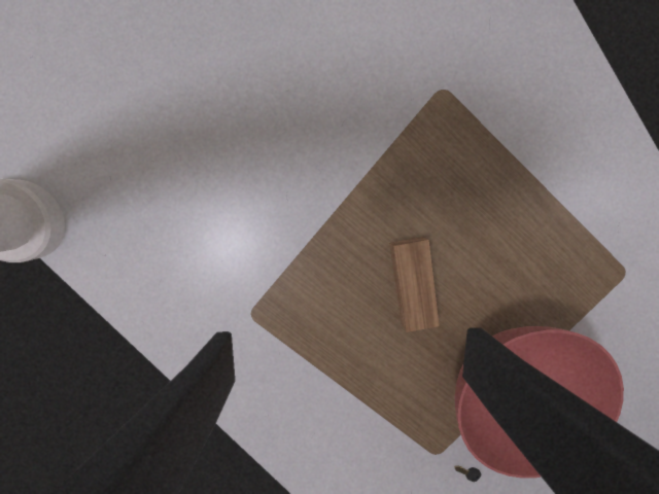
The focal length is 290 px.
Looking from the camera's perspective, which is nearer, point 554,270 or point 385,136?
point 385,136

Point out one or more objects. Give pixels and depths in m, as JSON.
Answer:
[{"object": "bowl", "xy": [558, 362], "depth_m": 0.358}, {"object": "block", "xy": [414, 283], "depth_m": 0.329}, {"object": "key", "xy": [470, 472], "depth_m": 0.402}]

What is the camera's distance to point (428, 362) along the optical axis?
0.37 meters

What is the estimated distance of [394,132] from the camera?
320mm

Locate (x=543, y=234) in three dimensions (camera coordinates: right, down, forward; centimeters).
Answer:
(25.6, -1.5, 34.6)

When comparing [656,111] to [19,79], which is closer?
[19,79]

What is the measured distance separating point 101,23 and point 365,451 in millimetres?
588

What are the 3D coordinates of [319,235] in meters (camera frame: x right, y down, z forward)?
(-0.011, -0.014, 0.338)

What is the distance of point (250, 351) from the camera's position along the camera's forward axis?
36.3 centimetres

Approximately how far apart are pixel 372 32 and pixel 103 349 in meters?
1.25

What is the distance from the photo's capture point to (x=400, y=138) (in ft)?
1.05

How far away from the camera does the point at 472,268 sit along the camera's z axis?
35.1 cm

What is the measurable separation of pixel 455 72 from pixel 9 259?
0.52 metres

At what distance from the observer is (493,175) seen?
1.087 feet

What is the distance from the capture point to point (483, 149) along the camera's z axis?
1.069 feet

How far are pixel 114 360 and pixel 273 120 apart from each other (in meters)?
1.14

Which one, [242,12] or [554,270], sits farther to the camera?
[554,270]

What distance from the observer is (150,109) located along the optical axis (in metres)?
0.31
